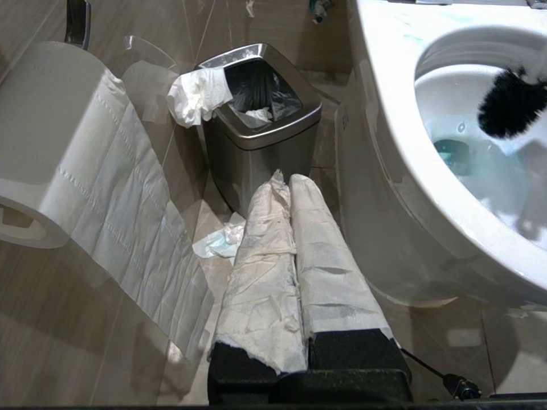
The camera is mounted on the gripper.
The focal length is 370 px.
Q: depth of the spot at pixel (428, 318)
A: roughly 0.819 m
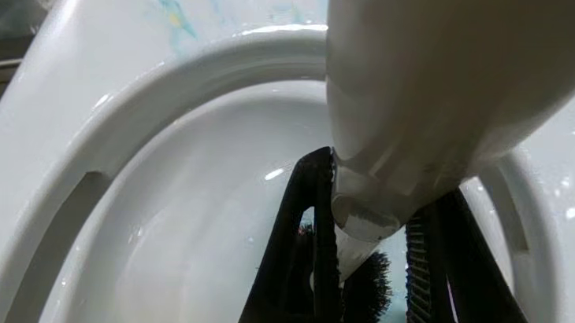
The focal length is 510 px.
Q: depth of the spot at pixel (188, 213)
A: roughly 0.391 m
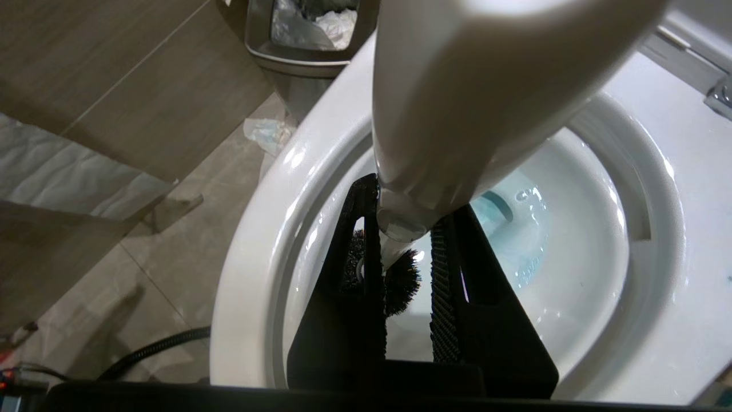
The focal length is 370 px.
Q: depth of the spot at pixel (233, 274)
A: roughly 0.305 m
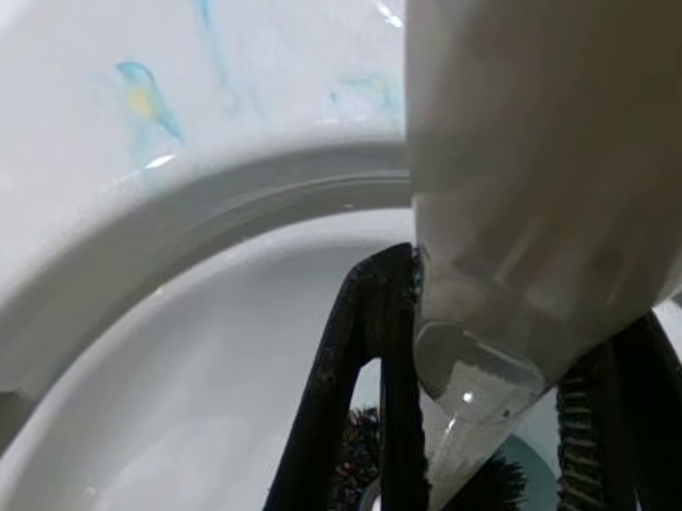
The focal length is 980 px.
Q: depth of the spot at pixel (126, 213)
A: roughly 0.277 m
